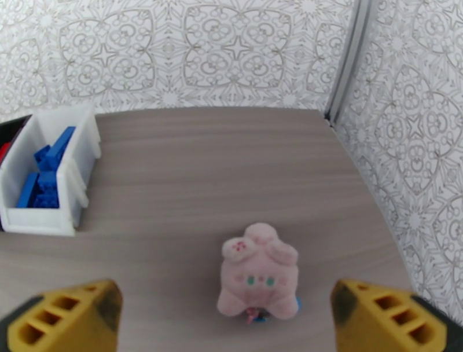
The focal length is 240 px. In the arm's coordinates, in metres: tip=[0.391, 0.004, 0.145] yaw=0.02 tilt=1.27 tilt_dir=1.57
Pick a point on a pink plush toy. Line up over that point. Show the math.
Pink plush toy: at (257, 272)
Going straight down, the gripper lands at: (224, 336)
Error right in the image ~ 0.026 m
Error up in the image ~ 0.050 m
Image right, in the arm's axes = (cos(yaw), sin(yaw)) = (cos(0.02), sin(0.02)) = (1.000, 0.020)
Image up, in the arm's axes = (-sin(yaw), cos(yaw)) = (-0.020, 1.000)
Move = error right * image right + error up * image up = 0.026 * (1.000, 0.020) + 0.050 * (-0.020, 1.000) = (0.025, 0.051) m
Goal = tip + move = (0.391, 0.004) + (0.025, 0.051) = (0.416, 0.055) m
Length of the move = sqrt(0.025**2 + 0.051**2) = 0.057 m
Lined up before moving (within 0.02 m)? 0.057 >= 0.02, so no
